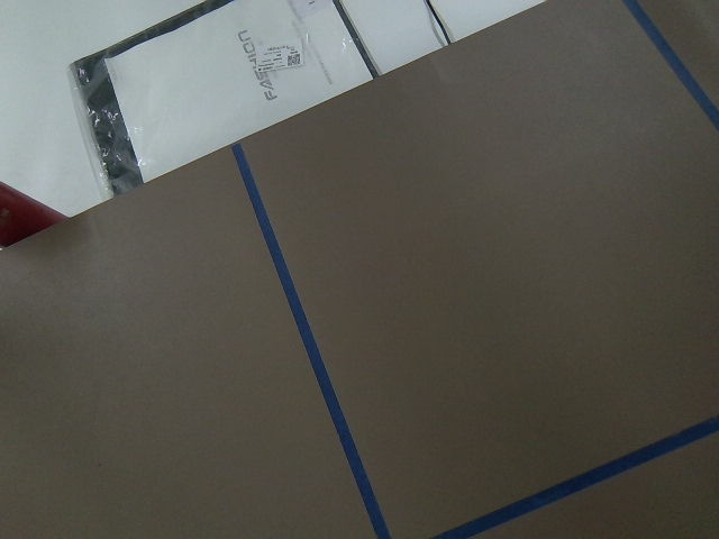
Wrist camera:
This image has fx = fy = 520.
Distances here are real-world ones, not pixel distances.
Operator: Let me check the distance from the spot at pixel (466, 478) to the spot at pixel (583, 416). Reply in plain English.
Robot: A straight line from the spot at pixel (466, 478) to the spot at pixel (583, 416) would be 10.3 cm long.
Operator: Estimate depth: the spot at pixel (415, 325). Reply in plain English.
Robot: Seen from the camera, the spot at pixel (415, 325) lies at a depth of 44.6 cm.
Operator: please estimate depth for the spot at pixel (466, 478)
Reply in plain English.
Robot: From where the picture was taken, the spot at pixel (466, 478) is about 40.9 cm away.
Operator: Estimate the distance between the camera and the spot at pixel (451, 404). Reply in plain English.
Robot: The spot at pixel (451, 404) is at a depth of 42.5 cm.
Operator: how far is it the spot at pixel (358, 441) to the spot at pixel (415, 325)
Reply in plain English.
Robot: Going straight from the spot at pixel (358, 441) to the spot at pixel (415, 325) covers 10.7 cm.
